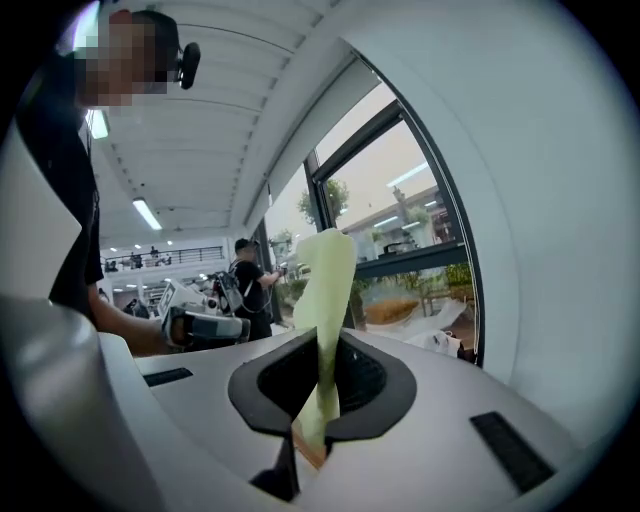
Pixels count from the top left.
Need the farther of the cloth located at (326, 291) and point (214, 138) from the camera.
I'd go with point (214, 138).

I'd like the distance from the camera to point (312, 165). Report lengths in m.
I'd say 1.23 m.

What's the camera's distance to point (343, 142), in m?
I'd estimate 0.95 m.

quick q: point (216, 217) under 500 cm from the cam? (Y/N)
Y

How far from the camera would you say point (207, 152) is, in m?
1.49 m from the camera.

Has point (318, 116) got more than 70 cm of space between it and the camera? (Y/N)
Y

